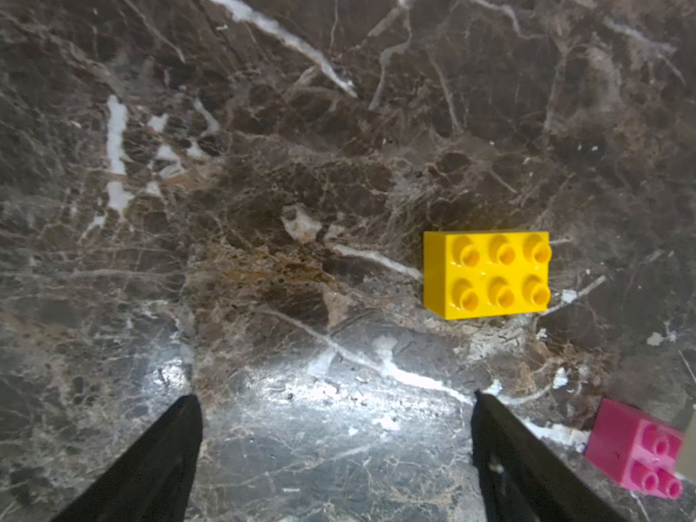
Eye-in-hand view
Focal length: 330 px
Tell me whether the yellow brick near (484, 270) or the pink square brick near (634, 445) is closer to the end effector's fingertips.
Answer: the yellow brick
